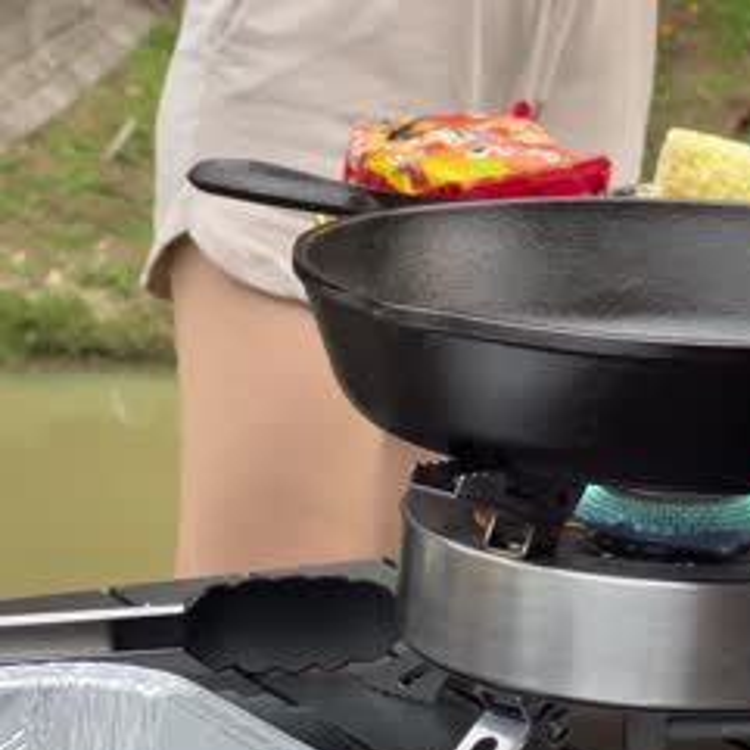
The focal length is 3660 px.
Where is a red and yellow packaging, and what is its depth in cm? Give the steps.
Location: (471, 160)
Edges: (350, 150), (611, 166)
Apparent size = sqrt((611 - 350)**2 + (166 - 150)**2) = 261 px
Physical size ~ 11.4 cm
Distance from the camera = focal length * physical size / apparent size = 3660 * 11.4 / 261 = 159.9 cm
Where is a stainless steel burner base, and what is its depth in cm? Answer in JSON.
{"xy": [661, 627], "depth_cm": 124.2}
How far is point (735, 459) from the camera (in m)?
1.234
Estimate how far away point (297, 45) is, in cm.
197.3
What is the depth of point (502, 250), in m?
1.410
